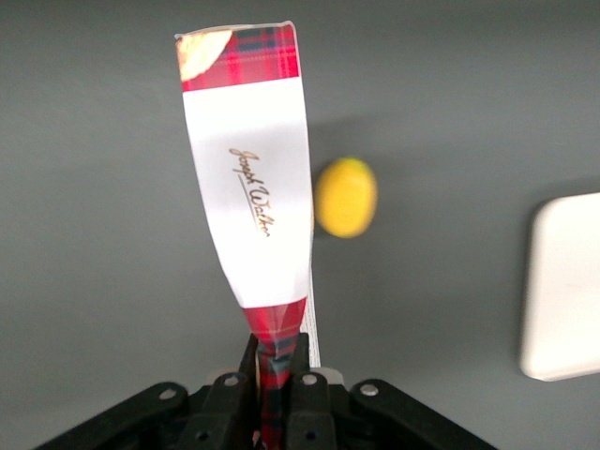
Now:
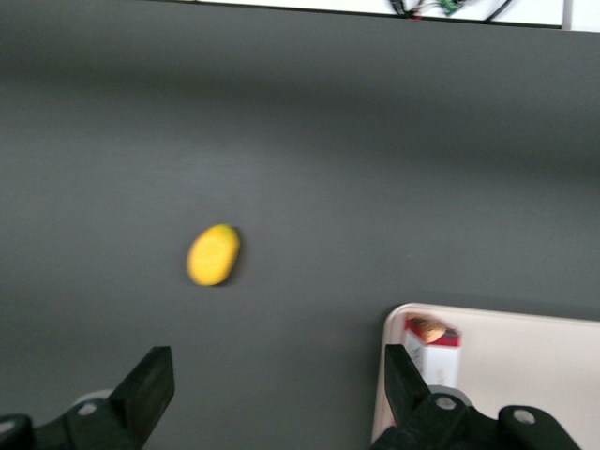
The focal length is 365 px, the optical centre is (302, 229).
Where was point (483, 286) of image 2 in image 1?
out of view
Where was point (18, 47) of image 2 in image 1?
out of view
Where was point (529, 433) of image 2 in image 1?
on the gripper
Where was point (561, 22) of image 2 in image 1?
out of view
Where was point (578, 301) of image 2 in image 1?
out of view
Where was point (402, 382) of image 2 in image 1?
on the gripper
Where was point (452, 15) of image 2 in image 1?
out of view
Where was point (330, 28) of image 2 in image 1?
out of view
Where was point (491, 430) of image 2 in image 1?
on the gripper
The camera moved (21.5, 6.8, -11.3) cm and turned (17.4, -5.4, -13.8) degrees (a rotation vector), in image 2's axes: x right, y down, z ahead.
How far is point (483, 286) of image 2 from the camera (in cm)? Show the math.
Same point in image 1: out of view, so can't triangulate
Depth ≈ 50.6 cm
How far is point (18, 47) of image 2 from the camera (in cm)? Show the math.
Same point in image 1: out of view, so can't triangulate
Depth ≈ 50.9 cm
